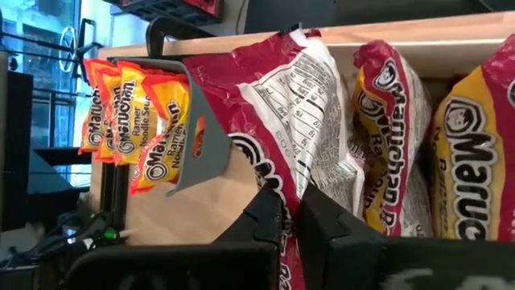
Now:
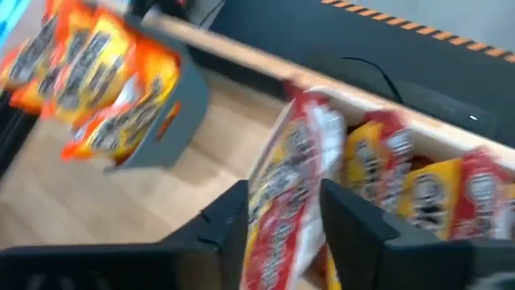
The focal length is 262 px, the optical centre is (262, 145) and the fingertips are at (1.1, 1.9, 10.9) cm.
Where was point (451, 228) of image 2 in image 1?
[507, 158]
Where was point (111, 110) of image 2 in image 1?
[151, 144]
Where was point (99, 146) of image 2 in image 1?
[153, 175]
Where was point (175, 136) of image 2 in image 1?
[213, 146]
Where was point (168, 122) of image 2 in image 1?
[199, 136]
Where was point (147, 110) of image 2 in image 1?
[177, 133]
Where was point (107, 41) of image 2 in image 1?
[133, 87]
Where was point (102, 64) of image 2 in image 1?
[136, 108]
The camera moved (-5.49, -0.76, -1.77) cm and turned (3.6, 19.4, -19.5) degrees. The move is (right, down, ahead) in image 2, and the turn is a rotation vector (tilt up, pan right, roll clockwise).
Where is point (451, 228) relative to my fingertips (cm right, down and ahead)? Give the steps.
Match in image 1: (507, 158)
Lens distortion: small
Without the rotation = (507, 158) rotated by (-3.6, -19.4, 19.5) degrees = (364, 223)
Parallax in x = 364 - 451 = -87 px
Pixels from centre = 364 - 262 = 102 px
Depth = (focal length · move right - pixels from centre · move ahead) / parallax = (262 · (-5.49) - 102 · (-1.77)) / (-87) = (-1438.38 - (-180.54)) / (-87) = -1257.84 / (-87) = 14.5 cm
Right of the camera ≈ 10.6 cm
Down from the camera ≈ 4.7 cm
Offset = (right, down, depth) - fingertips = (10.6, 4.7, 14.5) - (1.1, 1.9, 10.9) = (9.5, 2.8, 3.6) cm
Is that point where the fingertips would close? no
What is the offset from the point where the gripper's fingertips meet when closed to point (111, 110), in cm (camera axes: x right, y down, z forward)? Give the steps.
Match in image 1: (151, 144)
Lens distortion: small
Without the rotation = (151, 144) rotated by (-3.6, -19.4, 19.5) degrees = (32, 99)
Parallax in x = 32 - 111 = -79 px
Pixels from centre = 32 - 262 = -230 px
Depth = (focal length · move right - pixels from centre · move ahead) / parallax = (262 · (-5.49) - (-230) · (-1.77)) / (-79) = (-1438.38 - 407.1) / (-79) = -1845.48 / (-79) = 23.4 cm
Right of the camera = (x - centre x) · depth / focal length = (111 - 262) · 23.4 / 262 = -13.5 cm
Down from the camera = (y - centre y) · depth / focal length = (110 - 145) · 23.4 / 262 = -3.1 cm
Offset = (right, down, depth) - fingertips = (-13.5, -3.1, 23.4) - (1.1, 1.9, 10.9) = (-14.6, -5.0, 12.5) cm
Is that point where the fingertips would close? no
